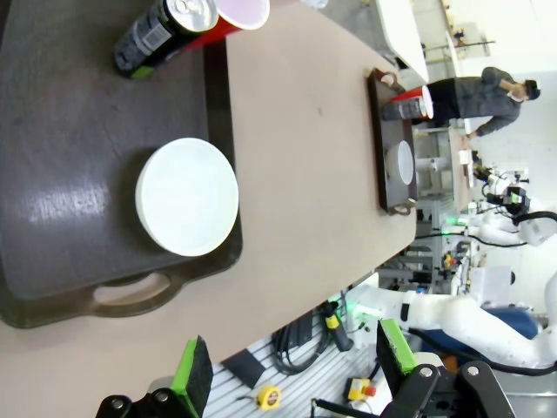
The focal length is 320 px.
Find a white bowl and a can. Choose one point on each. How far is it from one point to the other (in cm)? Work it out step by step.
White bowl: at (186, 189), depth: about 28.8 cm
Can: at (171, 23), depth: about 20.2 cm
Difference across the image: about 12.3 cm
Depth difference = 28.8 - 20.2 = 8.6 cm
Total distance = sqrt(difference across the image^2 + depth difference^2) = sqrt(12.3^2 + 8.6^2) = 15.0 cm
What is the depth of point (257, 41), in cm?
43.9
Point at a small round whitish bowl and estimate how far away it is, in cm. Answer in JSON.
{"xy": [399, 160], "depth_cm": 75.9}
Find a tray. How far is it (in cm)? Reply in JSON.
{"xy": [82, 126], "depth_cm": 25.0}
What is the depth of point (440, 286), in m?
2.266
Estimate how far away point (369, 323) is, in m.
0.948
